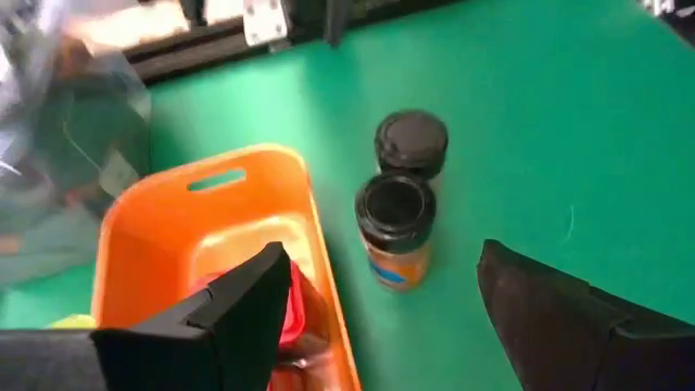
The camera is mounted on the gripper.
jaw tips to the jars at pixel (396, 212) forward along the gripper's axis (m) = 0.08
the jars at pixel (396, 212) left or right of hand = right
